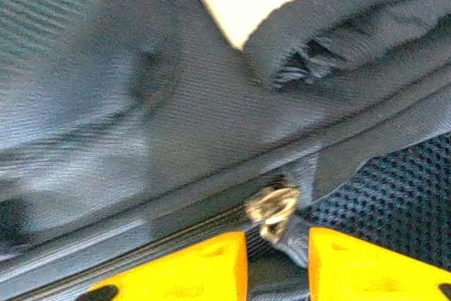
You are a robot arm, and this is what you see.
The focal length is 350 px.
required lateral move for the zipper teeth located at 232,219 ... left
